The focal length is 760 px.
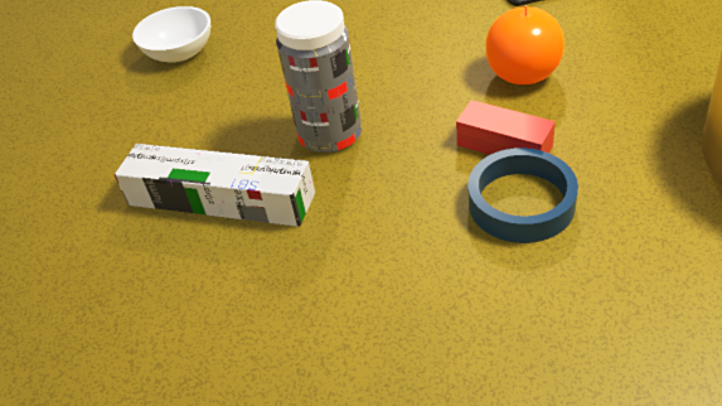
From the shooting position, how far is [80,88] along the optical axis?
2.881 ft

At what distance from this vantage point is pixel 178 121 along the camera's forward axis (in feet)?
2.671

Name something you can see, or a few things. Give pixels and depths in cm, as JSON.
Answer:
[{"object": "box", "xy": [217, 184], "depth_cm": 67.5}]

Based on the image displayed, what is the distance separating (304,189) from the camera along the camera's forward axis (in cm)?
68.3

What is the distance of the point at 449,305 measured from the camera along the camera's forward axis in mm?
605

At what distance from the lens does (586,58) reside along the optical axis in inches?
31.94

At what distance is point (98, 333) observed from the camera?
627 millimetres

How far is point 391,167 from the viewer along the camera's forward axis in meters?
0.727

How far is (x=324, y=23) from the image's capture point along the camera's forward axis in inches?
26.16
